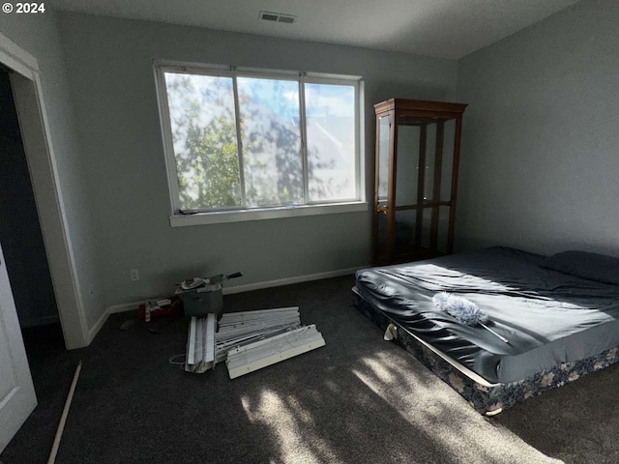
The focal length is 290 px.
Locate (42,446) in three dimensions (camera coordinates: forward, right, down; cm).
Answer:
(136, -125, 100)

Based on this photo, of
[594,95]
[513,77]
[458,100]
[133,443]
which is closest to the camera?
[133,443]

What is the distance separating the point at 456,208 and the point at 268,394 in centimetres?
304

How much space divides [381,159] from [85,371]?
122 inches

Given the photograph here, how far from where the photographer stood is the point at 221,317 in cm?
254

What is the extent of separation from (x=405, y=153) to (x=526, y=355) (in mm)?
2297

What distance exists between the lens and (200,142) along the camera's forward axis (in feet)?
9.20

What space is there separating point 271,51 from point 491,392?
318cm

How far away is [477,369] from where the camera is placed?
1.45 m

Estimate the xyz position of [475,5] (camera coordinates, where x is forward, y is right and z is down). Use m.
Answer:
(2.40, 1.37, -1.88)

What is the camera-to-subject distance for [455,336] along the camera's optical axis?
1578mm

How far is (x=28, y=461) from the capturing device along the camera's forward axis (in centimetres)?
129

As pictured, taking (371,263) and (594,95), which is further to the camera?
(371,263)

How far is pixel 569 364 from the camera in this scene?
1605 mm

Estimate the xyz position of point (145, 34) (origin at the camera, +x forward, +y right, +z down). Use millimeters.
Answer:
(2475, -1399, -1687)

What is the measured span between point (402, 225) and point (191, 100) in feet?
8.39

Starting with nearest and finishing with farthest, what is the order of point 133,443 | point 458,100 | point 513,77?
point 133,443
point 513,77
point 458,100

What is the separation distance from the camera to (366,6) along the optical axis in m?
2.37

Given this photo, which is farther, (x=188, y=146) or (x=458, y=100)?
(x=458, y=100)

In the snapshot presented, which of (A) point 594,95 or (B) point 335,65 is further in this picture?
(B) point 335,65

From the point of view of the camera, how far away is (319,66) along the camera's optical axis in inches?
119

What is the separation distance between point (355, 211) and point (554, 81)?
7.11 feet

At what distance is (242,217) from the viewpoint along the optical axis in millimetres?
2941
